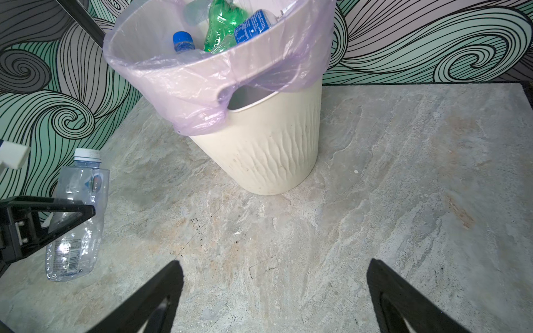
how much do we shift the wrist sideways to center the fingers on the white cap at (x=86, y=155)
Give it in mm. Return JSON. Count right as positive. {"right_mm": -296}
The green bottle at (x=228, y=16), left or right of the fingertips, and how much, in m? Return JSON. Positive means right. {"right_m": -0.069}
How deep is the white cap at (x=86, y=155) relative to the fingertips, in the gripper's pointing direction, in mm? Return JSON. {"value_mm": 214}
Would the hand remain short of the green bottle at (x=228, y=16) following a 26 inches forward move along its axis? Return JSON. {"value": false}
